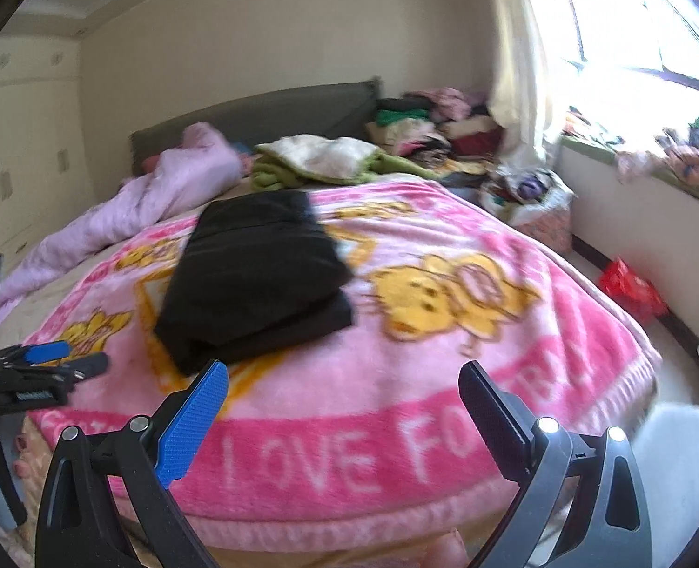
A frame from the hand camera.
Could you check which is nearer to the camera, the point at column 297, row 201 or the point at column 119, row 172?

The point at column 297, row 201 is closer.

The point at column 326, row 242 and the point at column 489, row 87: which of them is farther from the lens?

The point at column 489, row 87, it's more distant.

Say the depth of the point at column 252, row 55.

The camera is 1695 millimetres from the point at column 252, row 55.

